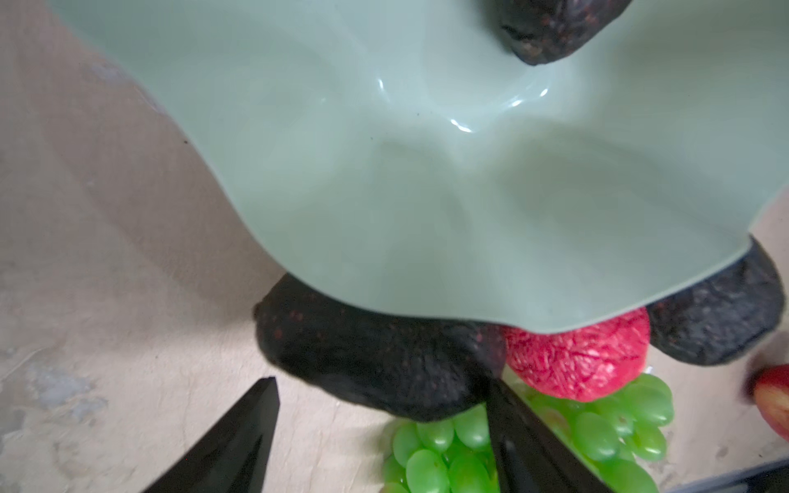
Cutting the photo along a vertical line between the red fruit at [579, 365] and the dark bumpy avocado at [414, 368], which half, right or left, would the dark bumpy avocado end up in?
left
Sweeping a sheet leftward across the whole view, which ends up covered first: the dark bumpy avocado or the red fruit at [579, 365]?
the red fruit
